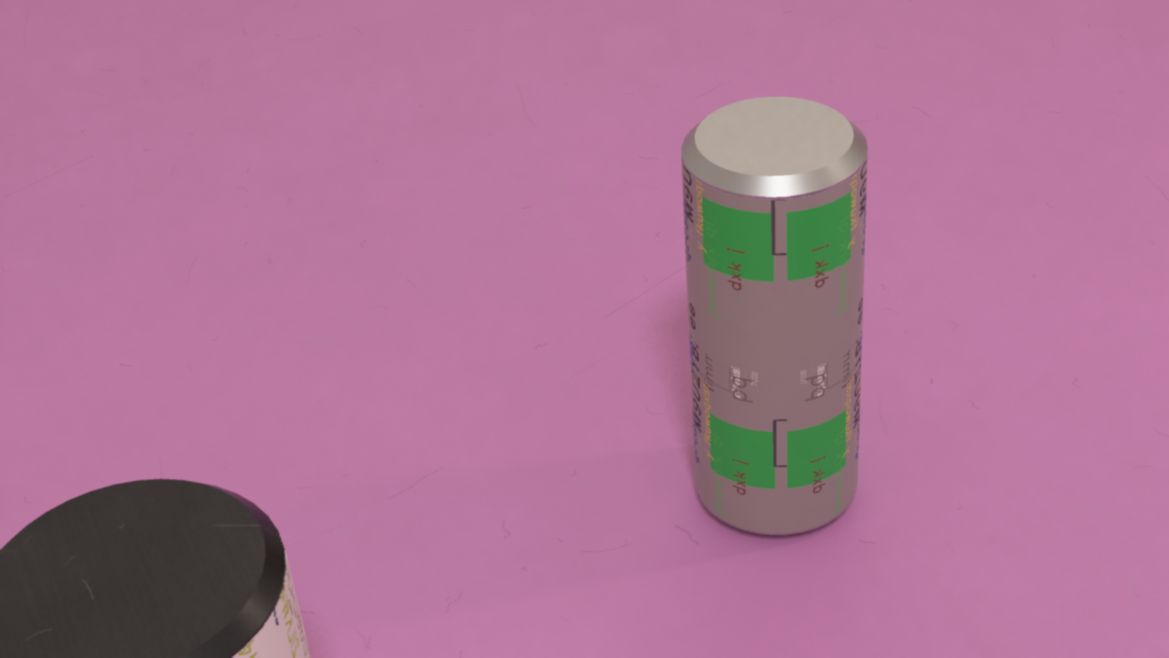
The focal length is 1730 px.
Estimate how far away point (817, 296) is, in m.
0.495
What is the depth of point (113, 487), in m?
0.425
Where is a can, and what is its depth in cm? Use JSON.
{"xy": [775, 310], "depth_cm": 49.6}
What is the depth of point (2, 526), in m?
0.583
